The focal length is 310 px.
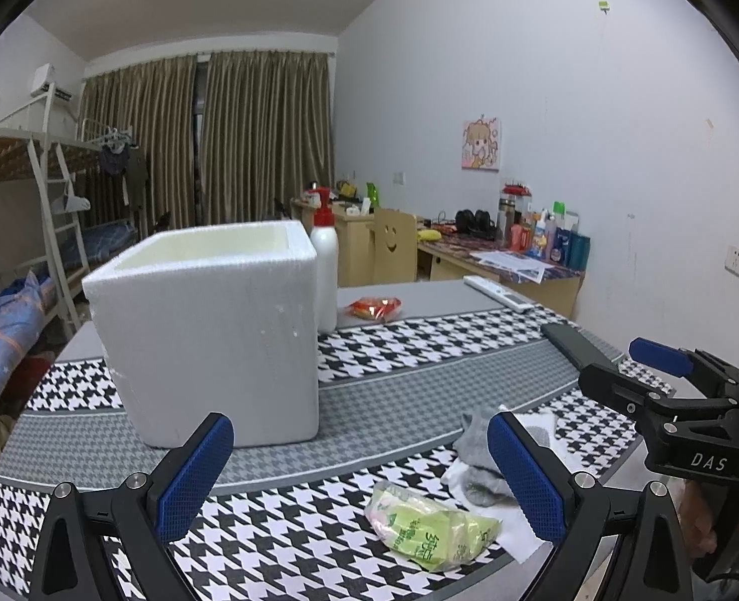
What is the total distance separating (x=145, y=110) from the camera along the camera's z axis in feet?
7.86

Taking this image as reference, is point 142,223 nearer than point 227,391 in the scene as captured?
No

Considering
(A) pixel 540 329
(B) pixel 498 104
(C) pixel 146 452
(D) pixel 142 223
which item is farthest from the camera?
(D) pixel 142 223

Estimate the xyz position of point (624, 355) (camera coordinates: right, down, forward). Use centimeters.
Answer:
(46.8, 8.8, 41.6)

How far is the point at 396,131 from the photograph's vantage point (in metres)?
2.25

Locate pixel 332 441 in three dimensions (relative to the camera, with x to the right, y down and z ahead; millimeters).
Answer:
(-32, 123, 249)

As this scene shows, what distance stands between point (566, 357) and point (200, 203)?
152.53 inches

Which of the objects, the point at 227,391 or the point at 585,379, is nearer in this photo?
the point at 585,379

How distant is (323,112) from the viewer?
132.89 inches

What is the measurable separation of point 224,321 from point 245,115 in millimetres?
3864

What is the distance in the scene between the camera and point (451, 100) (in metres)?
1.61

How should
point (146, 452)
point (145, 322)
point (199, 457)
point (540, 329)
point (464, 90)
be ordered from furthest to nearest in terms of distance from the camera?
point (464, 90), point (540, 329), point (146, 452), point (145, 322), point (199, 457)

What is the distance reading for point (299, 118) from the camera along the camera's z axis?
329.3 cm

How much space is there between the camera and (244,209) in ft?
11.30

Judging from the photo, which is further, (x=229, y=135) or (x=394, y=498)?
(x=229, y=135)

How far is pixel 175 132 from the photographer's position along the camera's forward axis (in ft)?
8.87

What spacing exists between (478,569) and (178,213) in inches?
155.36

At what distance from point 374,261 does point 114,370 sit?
1.38m

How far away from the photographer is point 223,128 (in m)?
2.95

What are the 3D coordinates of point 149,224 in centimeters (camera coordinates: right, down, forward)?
(-260.8, -97.2, 293.3)

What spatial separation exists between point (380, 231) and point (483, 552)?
1.34 meters

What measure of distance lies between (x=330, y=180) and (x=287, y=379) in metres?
3.88

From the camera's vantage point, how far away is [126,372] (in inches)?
6.80
